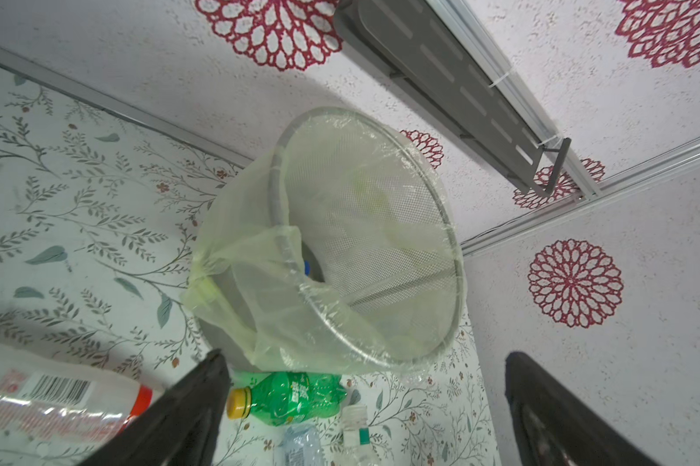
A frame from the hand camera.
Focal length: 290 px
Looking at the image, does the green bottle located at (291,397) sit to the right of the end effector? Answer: No
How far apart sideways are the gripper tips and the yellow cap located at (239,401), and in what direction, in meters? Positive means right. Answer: -0.162
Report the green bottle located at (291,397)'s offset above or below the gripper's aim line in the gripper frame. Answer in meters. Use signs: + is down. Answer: 0.294
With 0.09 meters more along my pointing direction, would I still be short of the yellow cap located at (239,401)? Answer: Yes
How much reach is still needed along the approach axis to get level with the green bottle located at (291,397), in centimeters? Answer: 16.8
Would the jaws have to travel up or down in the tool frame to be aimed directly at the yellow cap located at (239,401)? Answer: down
